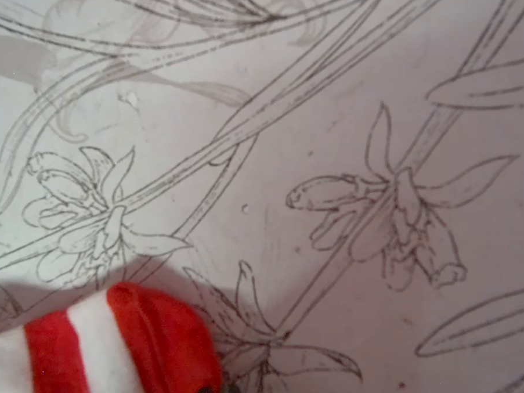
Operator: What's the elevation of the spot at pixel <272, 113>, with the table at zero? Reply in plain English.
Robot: It's 0 millimetres up.
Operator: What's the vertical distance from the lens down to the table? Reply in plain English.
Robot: The camera is at 96 millimetres.
